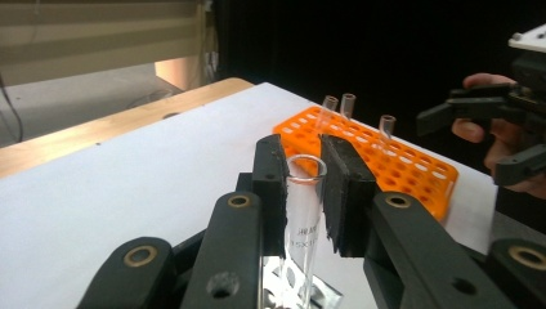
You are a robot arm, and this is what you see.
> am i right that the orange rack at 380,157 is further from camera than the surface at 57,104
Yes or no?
no
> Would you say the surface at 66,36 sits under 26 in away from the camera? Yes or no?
no
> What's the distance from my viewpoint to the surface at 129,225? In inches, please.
11.9
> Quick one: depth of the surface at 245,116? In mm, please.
529
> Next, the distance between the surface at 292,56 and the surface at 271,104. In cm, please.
84.2
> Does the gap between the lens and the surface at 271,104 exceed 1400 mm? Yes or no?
no
